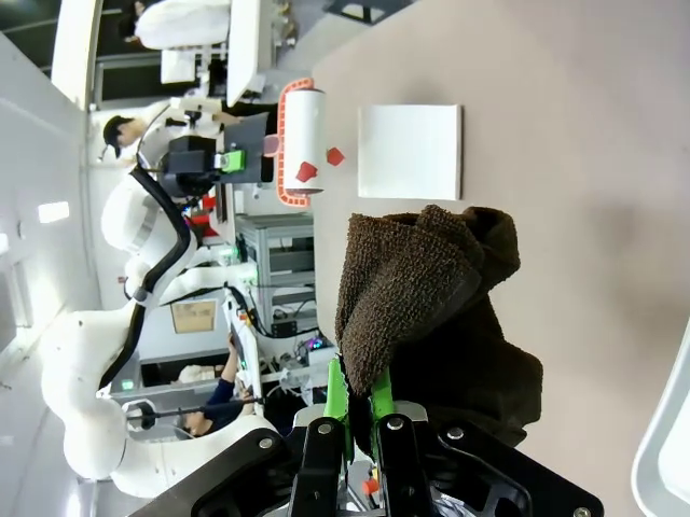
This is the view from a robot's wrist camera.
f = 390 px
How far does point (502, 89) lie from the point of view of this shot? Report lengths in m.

Its depth is about 0.344m.

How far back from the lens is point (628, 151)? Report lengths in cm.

The camera is 23.6cm from point (628, 151).

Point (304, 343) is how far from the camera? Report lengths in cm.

Maybe 247.5cm.

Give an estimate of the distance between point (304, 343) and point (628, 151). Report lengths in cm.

~236.0cm

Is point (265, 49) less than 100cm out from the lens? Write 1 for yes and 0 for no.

0

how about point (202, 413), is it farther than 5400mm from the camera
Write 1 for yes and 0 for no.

0

